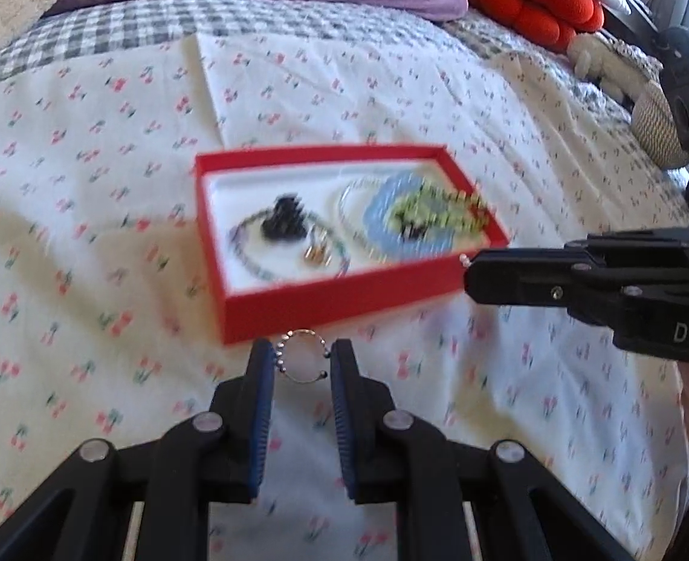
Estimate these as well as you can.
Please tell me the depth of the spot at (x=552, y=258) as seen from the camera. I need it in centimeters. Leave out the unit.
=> 12.7
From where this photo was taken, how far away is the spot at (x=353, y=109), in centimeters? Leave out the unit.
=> 33.1
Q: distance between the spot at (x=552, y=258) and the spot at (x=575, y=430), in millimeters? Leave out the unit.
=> 165
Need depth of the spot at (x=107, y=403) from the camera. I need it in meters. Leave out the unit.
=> 0.148
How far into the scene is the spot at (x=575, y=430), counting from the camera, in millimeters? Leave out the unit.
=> 210
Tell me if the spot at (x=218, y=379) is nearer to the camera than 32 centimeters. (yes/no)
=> yes
